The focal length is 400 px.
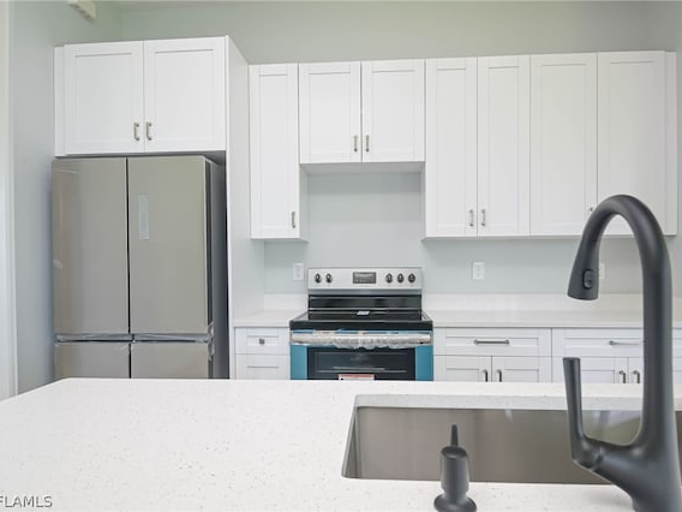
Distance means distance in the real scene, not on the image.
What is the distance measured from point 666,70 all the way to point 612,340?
1.64 meters

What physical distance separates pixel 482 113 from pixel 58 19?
2.52 meters

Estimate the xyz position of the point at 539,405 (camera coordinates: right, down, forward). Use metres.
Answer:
(0.45, 0.34, 0.90)

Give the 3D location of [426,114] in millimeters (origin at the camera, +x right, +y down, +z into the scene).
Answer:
(532, -870, 2456)

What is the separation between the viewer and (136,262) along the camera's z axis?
7.00 ft

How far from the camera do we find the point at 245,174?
2.49m

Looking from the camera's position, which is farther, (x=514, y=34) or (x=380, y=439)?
(x=514, y=34)

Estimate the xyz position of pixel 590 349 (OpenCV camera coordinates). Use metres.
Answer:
(1.34, 0.50, 2.11)

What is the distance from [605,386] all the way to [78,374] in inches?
94.8

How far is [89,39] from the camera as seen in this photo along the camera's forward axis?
8.50 feet

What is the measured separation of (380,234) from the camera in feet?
9.22

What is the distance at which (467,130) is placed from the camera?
8.01 ft

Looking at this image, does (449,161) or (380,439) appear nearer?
(380,439)

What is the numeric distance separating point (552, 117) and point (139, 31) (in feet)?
9.48

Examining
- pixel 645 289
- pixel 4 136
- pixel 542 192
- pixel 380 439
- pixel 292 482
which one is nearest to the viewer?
pixel 645 289

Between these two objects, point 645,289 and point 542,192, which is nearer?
point 645,289

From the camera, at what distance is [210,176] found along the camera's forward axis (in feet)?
7.21

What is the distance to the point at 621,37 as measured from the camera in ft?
8.67

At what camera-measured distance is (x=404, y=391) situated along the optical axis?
3.14 feet

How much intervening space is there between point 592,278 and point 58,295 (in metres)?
2.48

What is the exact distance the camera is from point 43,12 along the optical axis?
2.22m

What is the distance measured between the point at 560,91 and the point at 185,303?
248 centimetres

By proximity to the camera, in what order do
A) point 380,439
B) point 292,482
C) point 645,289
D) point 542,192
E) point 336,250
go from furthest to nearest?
point 336,250, point 542,192, point 380,439, point 292,482, point 645,289
